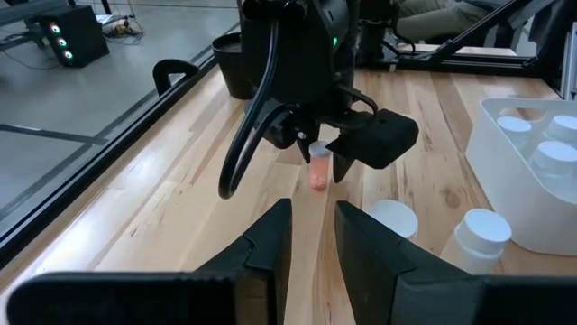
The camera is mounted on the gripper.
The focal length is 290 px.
Input: How far forward is the bottle seen at column 480, row 238, measured from the fingertips along where the gripper points? Give it in cm. Tell me briefly.
Output: 10.7cm from the fingertips.
Input: Relative to the gripper, is the white cap seen at column 391, row 212 on the left? Write 1 for yes and 0 for no.
Output: 0
Input: how much sideways and how much vertical for the gripper to target the bottle seen at column 480, row 238
Give it in cm. Answer in a sentence.
Output: I'd say 14.5cm right and 8.3cm down.
Input: Is the gripper going to be short of the white cap seen at column 391, row 212 even after moving 6cm in the direction it points? Write 1 for yes and 0 for no.
Output: 1
